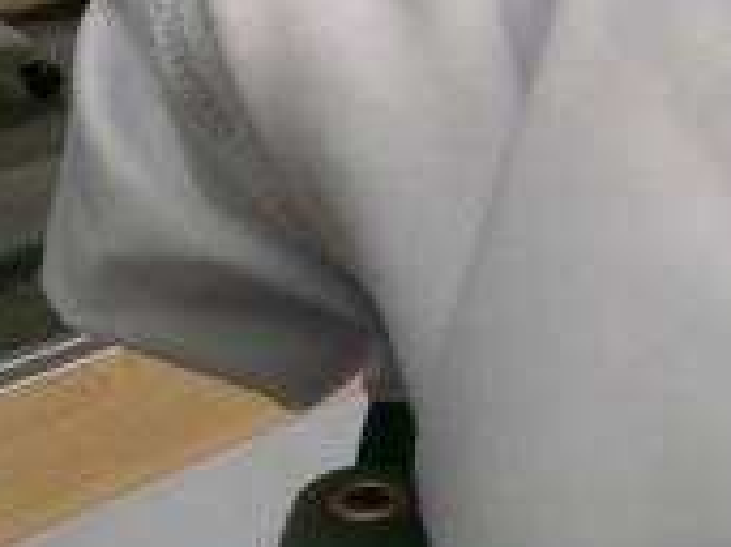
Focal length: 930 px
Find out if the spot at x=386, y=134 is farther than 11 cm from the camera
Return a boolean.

false

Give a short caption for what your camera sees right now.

Close-up of pale grey fabric

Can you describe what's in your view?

Pale grey fabric with a stitched seam fills most of the view, with a dark piece holding a brass-coloured ring below it and a wood-look strip beside a pale surface at the lower left.

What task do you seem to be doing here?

Possibly handling a piece of fabric

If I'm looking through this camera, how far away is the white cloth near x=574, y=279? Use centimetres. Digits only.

6.9

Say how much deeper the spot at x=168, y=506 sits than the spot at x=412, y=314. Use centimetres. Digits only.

29.1

